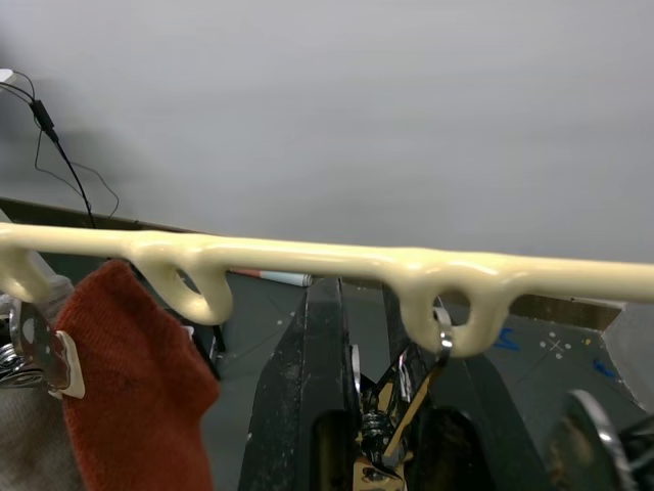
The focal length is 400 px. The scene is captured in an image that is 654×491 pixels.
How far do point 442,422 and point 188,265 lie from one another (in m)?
0.049

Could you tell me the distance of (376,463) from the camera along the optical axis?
66mm

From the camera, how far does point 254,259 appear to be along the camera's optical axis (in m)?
0.068

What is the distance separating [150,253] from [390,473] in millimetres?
54

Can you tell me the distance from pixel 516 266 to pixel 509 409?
0.076 ft

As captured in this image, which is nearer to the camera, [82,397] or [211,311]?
[211,311]

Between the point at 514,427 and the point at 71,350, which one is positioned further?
the point at 71,350

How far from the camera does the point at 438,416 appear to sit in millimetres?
63

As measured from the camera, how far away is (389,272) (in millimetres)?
65

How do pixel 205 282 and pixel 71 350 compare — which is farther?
pixel 71 350

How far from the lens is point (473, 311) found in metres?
0.066

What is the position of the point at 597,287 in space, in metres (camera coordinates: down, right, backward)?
(0.007, 0.042, -0.062)

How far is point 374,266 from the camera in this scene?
0.065 metres

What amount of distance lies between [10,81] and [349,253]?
1.078m

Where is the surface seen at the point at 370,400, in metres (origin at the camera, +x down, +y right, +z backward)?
(0.029, 0.008, -0.075)

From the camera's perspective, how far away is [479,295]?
0.206ft

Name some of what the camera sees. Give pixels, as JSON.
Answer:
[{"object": "metal clip", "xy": [413, 405]}]

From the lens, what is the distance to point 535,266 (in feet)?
0.205
